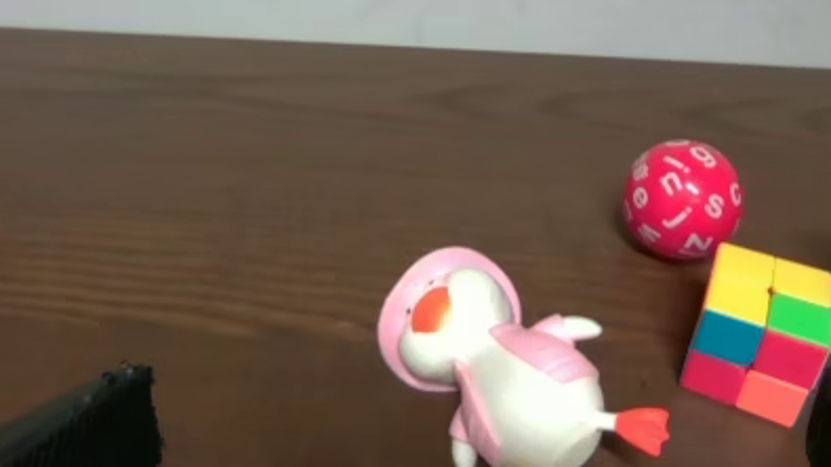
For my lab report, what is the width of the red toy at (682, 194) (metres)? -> approximately 0.058 m
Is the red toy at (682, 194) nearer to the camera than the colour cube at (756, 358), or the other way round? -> the colour cube
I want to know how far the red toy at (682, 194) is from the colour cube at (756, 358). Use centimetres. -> approximately 9.3 cm
